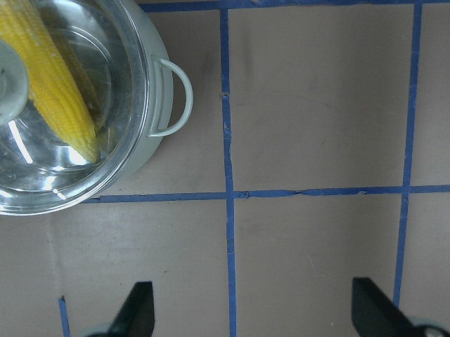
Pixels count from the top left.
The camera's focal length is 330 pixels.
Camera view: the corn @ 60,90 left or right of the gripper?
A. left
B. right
A
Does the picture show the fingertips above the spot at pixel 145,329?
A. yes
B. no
A
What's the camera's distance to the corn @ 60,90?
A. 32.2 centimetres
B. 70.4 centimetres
A
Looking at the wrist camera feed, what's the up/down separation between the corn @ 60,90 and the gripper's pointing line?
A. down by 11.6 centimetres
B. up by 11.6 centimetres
B
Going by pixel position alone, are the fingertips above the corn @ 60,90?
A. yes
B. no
B
